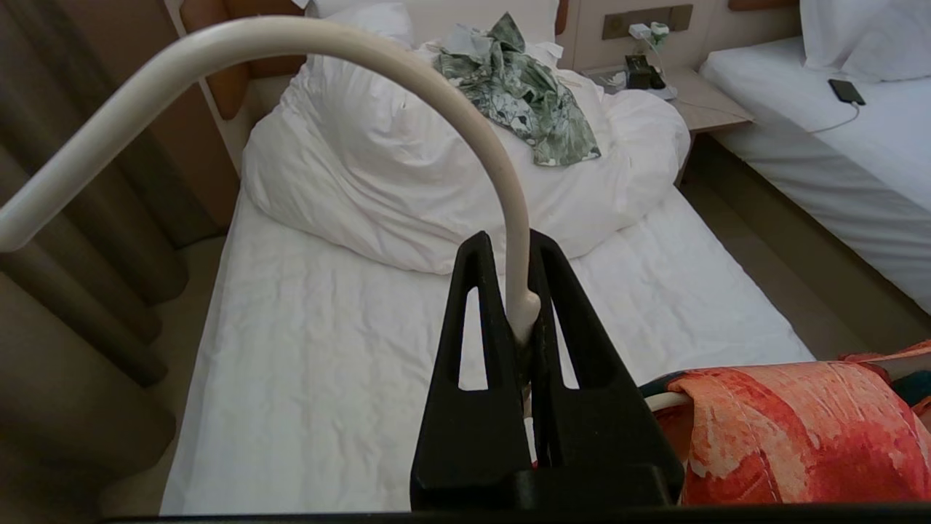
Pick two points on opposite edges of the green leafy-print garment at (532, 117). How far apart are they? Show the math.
Real size ≈ 36.4 cm
Opposite edges: (464, 30), (571, 165)
Apparent size = √((571 − 464)² + (165 − 30)²) = 172 px
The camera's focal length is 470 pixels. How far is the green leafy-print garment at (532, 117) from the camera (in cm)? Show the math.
Distance = focal length × real size / apparent size = 470 × 36.4 / 172 = 99.5 cm
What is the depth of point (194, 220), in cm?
189.6
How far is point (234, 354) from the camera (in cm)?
94.9
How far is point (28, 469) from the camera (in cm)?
115.0
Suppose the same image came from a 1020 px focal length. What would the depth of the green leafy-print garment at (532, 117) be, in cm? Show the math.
Distance = focal length × real size / apparent size = 1020 × 36.4 / 172 = 215.9 cm
